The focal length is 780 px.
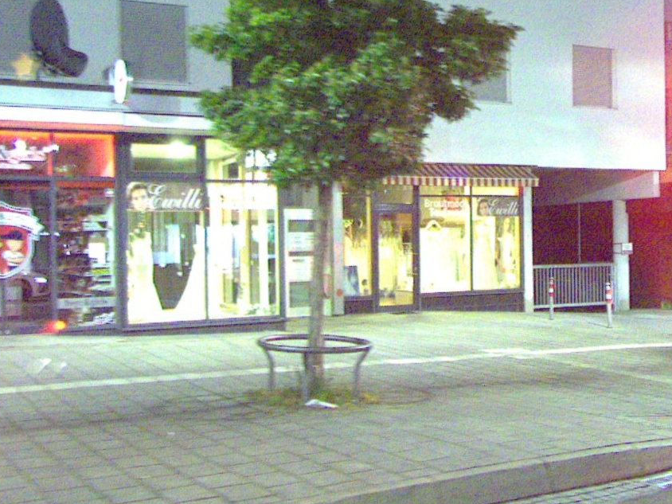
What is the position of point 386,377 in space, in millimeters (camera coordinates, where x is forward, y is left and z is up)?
(9103, -568, -1386)

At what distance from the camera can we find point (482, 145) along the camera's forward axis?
1880 centimetres

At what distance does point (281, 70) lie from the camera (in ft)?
23.2

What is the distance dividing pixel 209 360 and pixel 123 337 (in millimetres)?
2186

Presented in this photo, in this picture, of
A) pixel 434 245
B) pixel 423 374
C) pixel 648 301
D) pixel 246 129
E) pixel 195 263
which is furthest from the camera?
pixel 648 301

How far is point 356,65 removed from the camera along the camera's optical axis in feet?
21.8

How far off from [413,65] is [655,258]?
18.7 meters

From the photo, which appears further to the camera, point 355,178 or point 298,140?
point 355,178

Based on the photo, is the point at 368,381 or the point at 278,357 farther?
the point at 278,357

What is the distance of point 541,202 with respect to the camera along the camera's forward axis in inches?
998

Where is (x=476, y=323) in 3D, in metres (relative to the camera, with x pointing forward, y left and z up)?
(15.11, -2.66, -1.31)

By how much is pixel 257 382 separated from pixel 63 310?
19.8 feet

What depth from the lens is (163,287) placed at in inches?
610

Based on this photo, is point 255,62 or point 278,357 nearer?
point 255,62

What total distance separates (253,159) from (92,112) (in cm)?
486

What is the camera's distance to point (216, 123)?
8224mm

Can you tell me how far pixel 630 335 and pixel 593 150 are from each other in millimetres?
7184

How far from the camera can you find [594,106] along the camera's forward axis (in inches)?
798

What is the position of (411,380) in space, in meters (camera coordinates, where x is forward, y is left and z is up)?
(8.94, -0.84, -1.39)

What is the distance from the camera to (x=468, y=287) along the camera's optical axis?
1907 cm

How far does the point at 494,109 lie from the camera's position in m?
18.9

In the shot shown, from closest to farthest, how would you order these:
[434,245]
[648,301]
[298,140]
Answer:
[298,140] < [434,245] < [648,301]

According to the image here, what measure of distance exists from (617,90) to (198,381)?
52.0ft
